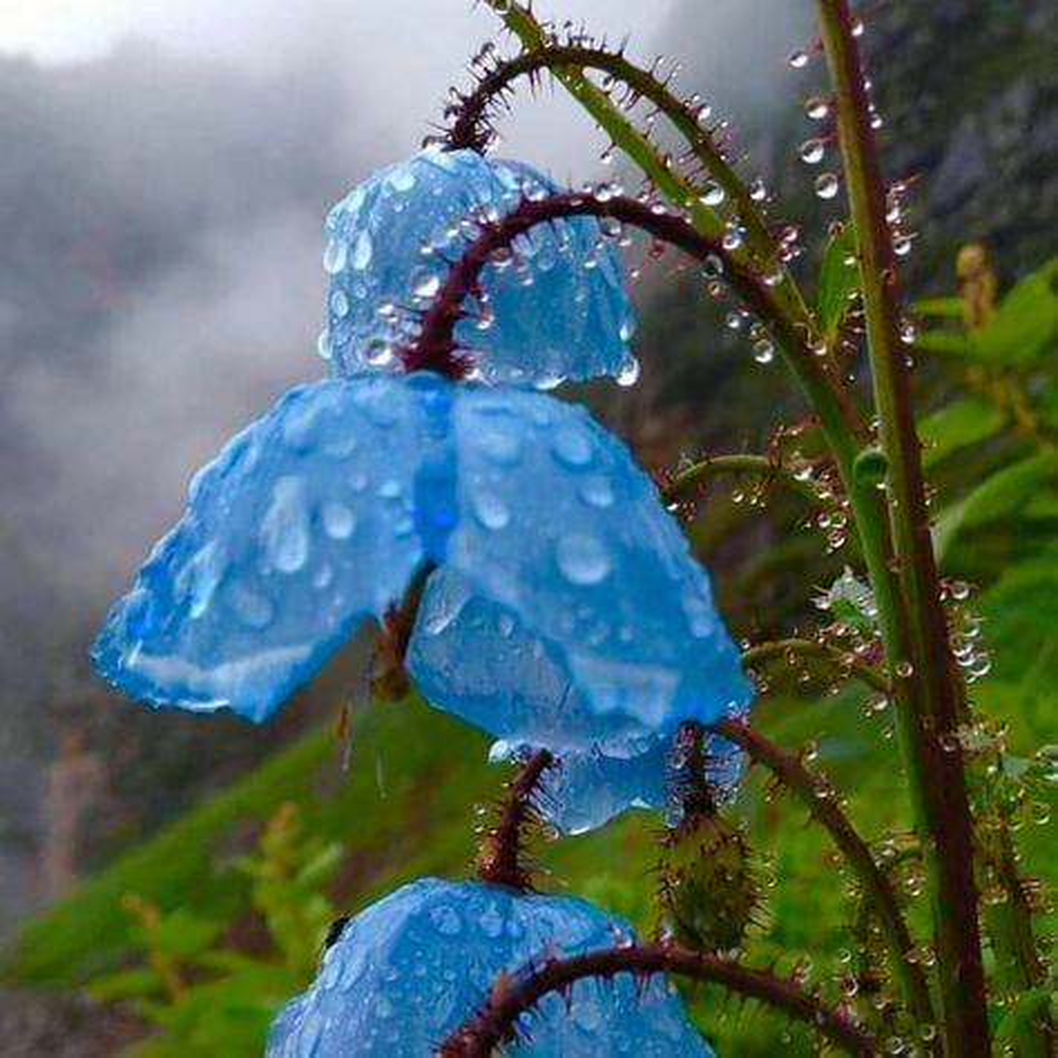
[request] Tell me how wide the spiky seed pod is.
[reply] The width of the spiky seed pod is 10 millimeters.
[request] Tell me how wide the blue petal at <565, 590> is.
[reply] The width of the blue petal at <565, 590> is 27 millimeters.
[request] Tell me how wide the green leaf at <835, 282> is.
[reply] The width of the green leaf at <835, 282> is 4 millimeters.
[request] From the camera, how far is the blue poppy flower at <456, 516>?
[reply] The blue poppy flower at <456, 516> sits 241 millimeters from the camera.
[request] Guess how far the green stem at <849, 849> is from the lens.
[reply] The green stem at <849, 849> appears at a camera distance of 271 millimeters.
